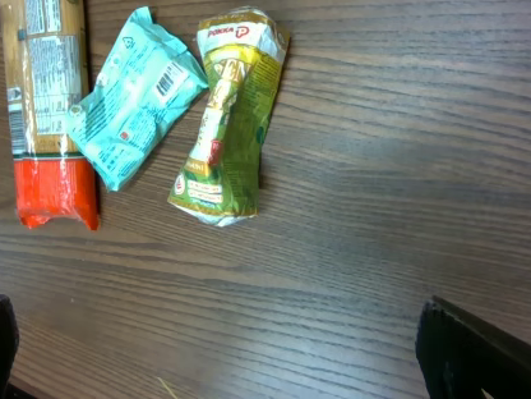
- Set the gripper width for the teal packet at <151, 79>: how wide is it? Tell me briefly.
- The teal packet at <151, 79>: about 7.1cm.
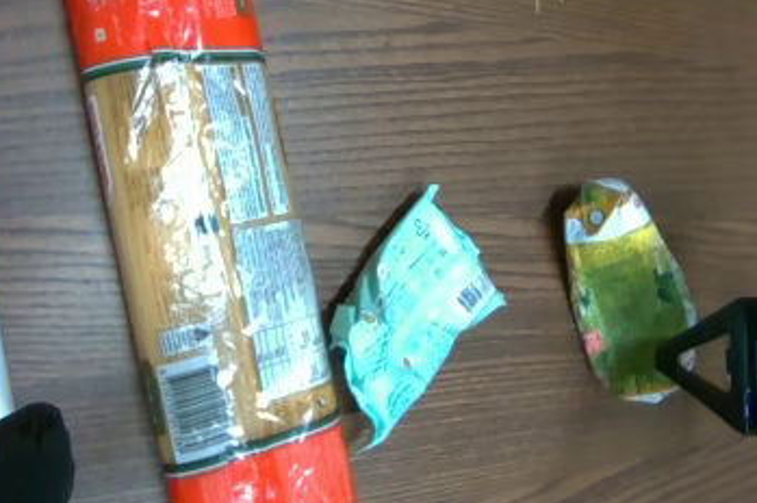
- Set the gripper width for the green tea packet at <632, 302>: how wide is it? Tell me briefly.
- The green tea packet at <632, 302>: about 6.8cm.
